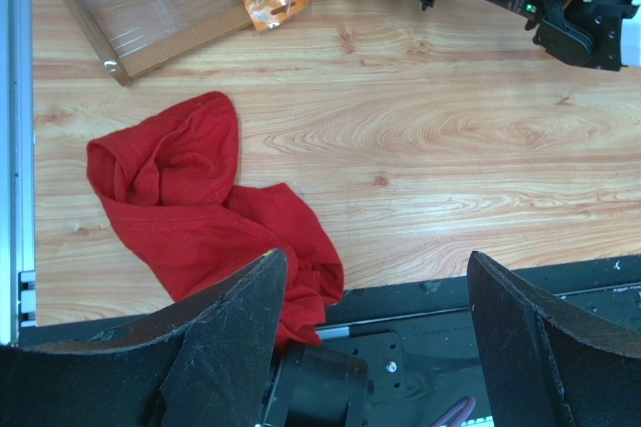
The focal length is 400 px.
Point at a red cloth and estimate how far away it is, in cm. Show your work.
Pixel: (198, 225)
Edges: (157, 277), (282, 184)
Size in pixels = sqrt((282 - 157)**2 + (277 - 184)**2) = 156 px
Actual size ~ 14.5 cm
Distance from the camera = focal length * actual size / size in pixels = 400 * 14.5 / 156 = 37.2 cm
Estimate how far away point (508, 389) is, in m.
0.102
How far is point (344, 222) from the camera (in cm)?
43.7
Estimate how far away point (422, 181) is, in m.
0.459
